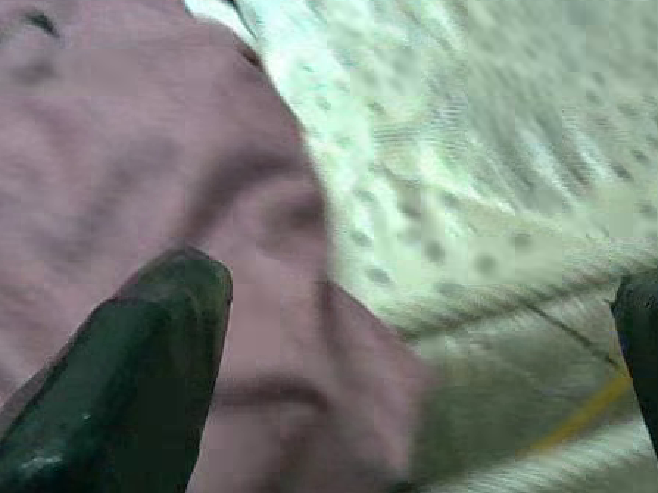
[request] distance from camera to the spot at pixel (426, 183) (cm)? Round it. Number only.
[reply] 24
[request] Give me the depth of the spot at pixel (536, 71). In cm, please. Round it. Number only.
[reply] 29
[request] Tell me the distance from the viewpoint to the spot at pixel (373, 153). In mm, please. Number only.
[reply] 250
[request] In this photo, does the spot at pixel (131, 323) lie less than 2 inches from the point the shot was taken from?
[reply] No
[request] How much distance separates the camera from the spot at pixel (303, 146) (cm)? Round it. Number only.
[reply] 19
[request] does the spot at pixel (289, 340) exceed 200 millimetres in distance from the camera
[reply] No
